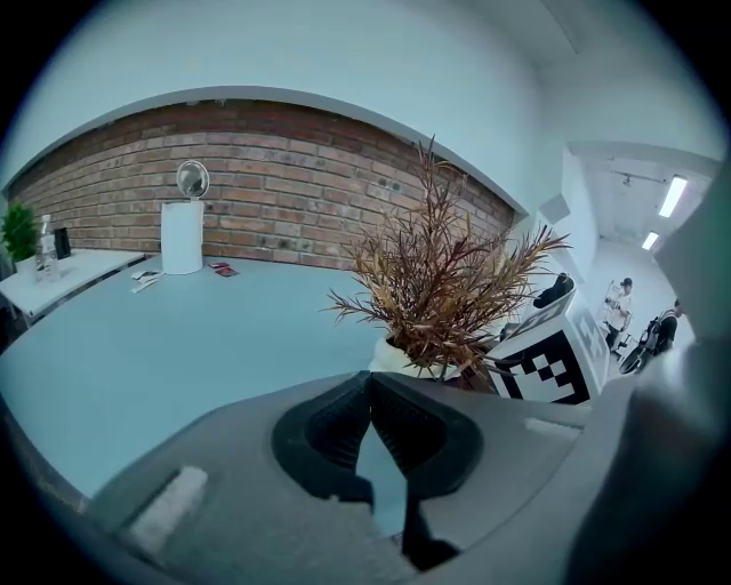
Question: The surface at (456, 167) — depth in centimeters? No need to be exact.
Answer: About 75 cm.

Question: Taking 80 cm as the threshold, is the surface at (328, 275) beyond it from the camera? Write 1 for yes and 0 for no.
Answer: 0

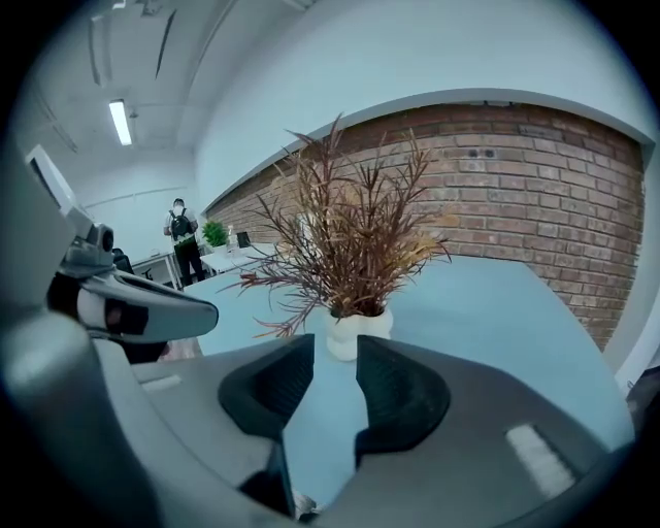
Question: The surface at (444, 351) — depth in centimeters? No need to be exact.
Answer: About 18 cm.

Question: Taking 6 cm as the threshold, is the surface at (316, 265) beyond it from the camera? Write 1 for yes and 0 for no.
Answer: 1

